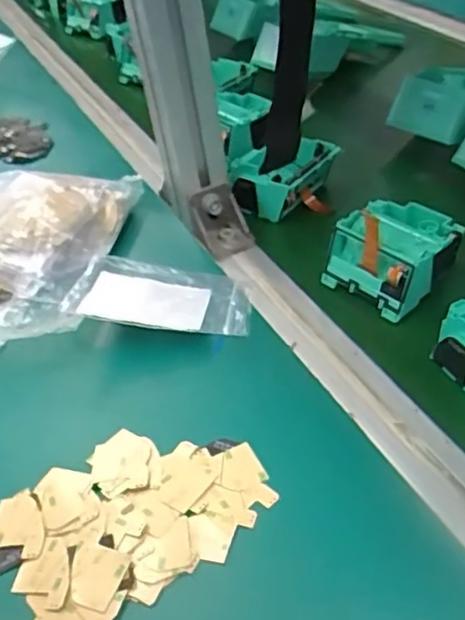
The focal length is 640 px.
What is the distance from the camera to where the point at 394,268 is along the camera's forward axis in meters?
0.426

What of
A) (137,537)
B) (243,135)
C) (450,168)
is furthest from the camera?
(243,135)

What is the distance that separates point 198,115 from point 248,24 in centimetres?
43.6

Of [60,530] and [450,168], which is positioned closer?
[60,530]

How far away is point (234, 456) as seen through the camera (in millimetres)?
356

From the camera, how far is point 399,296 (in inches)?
16.79

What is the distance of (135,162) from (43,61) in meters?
0.338

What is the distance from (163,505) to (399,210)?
0.886 feet

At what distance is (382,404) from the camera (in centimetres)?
37.1

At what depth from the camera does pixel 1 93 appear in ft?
2.754

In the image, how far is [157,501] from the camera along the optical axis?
0.339 metres

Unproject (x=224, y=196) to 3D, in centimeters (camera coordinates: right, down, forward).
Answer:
(-0.5, -8.7, 51.8)

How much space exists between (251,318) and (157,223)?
14.5cm

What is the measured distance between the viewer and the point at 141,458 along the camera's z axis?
1.196ft

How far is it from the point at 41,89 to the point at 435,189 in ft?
1.699

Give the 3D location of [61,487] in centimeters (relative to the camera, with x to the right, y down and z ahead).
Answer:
(-9.3, 9.8, 35.6)

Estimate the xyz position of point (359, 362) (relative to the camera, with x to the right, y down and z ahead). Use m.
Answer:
(0.081, 0.034, 0.403)

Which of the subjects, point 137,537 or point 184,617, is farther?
point 137,537

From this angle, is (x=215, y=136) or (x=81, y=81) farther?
(x=81, y=81)

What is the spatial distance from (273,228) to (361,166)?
0.421 ft

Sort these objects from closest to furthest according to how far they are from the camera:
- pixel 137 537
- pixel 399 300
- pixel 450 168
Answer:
pixel 137 537 → pixel 399 300 → pixel 450 168

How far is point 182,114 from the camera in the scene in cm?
48.5

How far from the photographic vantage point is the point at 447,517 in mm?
308
